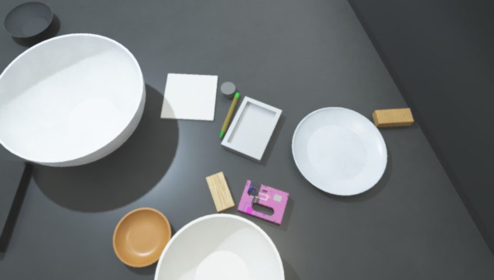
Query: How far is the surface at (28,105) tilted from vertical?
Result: 40 deg
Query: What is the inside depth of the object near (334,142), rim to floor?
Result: 16 millimetres
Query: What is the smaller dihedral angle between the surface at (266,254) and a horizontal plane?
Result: 55 deg
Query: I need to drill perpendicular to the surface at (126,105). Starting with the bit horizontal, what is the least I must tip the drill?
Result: 55 deg
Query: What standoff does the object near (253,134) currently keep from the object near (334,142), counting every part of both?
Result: 39 millimetres
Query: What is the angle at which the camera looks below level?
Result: 66 deg
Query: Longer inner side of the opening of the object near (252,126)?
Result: 97 millimetres
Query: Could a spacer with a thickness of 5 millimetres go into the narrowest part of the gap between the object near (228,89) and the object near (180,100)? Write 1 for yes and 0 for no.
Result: 1
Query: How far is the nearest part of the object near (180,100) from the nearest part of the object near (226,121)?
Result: 22 millimetres
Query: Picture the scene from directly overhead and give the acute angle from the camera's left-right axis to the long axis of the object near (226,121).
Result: 72 deg
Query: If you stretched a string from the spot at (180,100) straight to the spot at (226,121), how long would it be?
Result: 107 millimetres
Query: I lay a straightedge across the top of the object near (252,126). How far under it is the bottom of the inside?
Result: 9 millimetres
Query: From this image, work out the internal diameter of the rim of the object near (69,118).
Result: 241 millimetres
